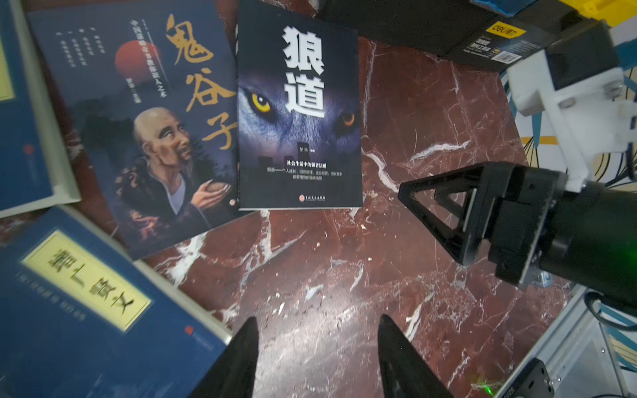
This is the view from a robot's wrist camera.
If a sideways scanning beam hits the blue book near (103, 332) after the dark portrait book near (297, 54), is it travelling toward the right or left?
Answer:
Left.
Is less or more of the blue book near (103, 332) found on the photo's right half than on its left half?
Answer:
Less.
